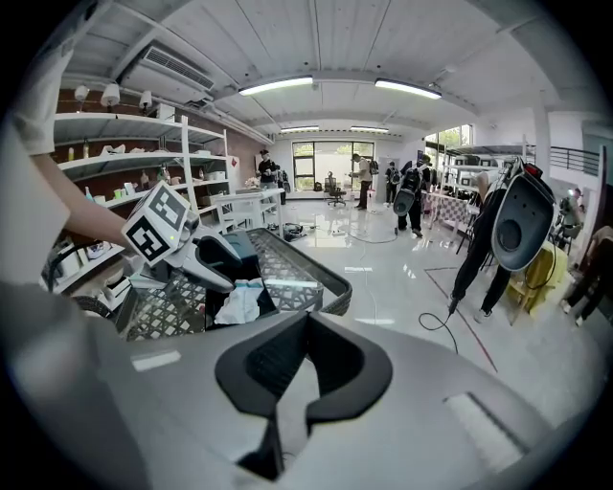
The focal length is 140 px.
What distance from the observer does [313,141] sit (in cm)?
446.1

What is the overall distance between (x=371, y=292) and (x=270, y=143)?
5551mm

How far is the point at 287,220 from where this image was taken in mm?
3316

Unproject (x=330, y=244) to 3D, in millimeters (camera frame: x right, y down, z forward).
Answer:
(299, 56, 2093)

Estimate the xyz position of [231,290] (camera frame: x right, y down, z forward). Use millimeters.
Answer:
(-137, 87, 225)

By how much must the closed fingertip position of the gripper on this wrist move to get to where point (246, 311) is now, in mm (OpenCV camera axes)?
(-116, 84, 143)

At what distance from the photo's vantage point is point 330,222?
10.031 ft

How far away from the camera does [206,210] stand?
200.8 cm

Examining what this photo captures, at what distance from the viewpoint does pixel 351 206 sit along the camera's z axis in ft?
15.571

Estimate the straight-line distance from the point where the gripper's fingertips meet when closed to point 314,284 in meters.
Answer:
0.283

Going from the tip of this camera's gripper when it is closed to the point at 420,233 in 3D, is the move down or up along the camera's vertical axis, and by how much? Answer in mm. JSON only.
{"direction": "up", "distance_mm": 196}

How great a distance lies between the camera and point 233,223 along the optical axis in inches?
104.99

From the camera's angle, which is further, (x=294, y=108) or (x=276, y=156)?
(x=276, y=156)

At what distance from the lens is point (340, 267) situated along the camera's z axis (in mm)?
1569

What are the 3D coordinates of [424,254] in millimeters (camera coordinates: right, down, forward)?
(1603, 189, 1717)

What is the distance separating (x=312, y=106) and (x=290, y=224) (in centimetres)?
316.8

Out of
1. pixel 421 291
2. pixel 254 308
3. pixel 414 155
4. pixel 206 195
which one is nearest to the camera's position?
pixel 254 308

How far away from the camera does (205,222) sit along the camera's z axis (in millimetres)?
2431

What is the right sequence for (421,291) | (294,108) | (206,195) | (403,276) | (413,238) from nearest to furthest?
(421,291) → (403,276) → (413,238) → (206,195) → (294,108)

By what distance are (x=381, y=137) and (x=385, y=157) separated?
75.3 centimetres

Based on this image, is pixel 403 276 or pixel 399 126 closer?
pixel 403 276

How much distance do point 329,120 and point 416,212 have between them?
3402mm

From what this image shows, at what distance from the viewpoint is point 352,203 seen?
521.1cm

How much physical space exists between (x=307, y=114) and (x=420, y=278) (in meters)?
4.564

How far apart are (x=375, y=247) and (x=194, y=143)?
12.184 feet

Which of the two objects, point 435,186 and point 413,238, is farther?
point 435,186

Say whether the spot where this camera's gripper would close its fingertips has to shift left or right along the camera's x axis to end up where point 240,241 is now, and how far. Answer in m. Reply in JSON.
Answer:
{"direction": "left", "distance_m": 0.219}
